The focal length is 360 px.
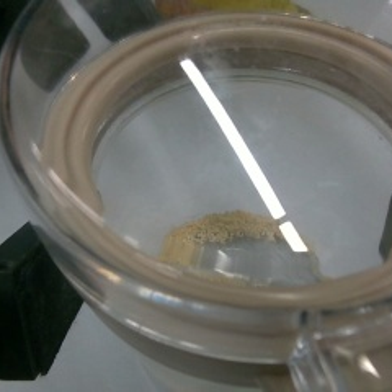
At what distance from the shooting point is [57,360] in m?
0.130

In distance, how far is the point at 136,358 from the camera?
12.8 centimetres

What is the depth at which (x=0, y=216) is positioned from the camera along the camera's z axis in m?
0.171

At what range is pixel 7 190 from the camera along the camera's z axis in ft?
0.590

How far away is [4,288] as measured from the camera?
0.068 m

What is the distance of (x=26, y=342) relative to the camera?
0.232 ft

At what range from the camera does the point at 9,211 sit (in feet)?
0.564

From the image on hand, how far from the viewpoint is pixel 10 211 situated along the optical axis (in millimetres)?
172
